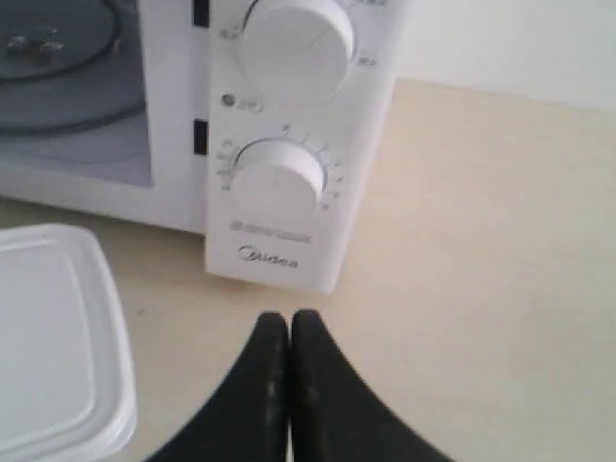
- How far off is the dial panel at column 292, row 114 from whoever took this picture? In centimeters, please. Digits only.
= 24.6
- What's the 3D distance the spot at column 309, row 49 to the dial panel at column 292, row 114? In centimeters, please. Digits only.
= 4.0
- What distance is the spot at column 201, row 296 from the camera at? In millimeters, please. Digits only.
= 355
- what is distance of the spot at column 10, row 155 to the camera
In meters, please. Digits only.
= 0.342
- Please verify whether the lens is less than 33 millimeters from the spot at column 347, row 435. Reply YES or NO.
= NO.
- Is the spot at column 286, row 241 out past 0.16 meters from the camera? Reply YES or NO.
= YES.
